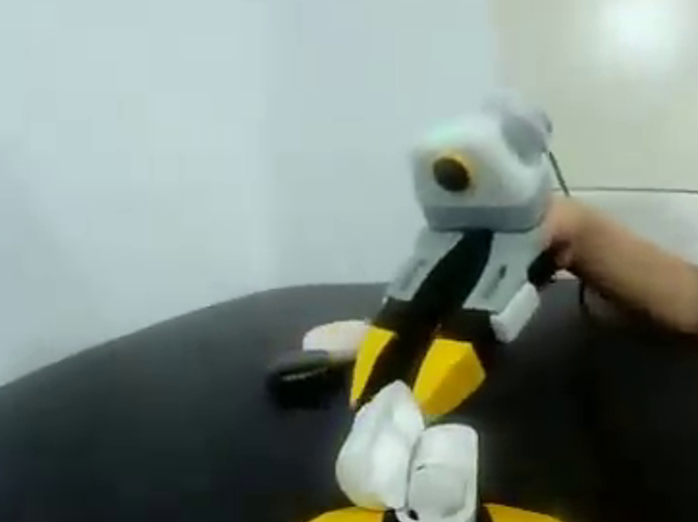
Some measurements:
Of pixel [155, 149] and the open white charging case at pixel [413, 476], which lies nearer to the camera? Answer: The open white charging case at pixel [413, 476]
I need the actual distance from the open white charging case at pixel [413, 476] to pixel [236, 291], not the on-screen one. Roughly is fine. Say it as you would aloud. Answer: Seventy-four centimetres
Depth estimate for pixel [151, 189], please. Roughly is fine. Say it as you would aloud. Answer: Sixty-two centimetres
depth of pixel [207, 320]
Roughly is fine. Say it as you would aloud. Answer: Fifty-nine centimetres
Let me check the distance from pixel [155, 149] to pixel [120, 438]. Roughly is fine. Say it as you would aloud. Answer: Fifty-three centimetres
What's the range from the camera to pixel [367, 287]? Roughly is fine. Say it as you would aloud. Answer: Seventy centimetres
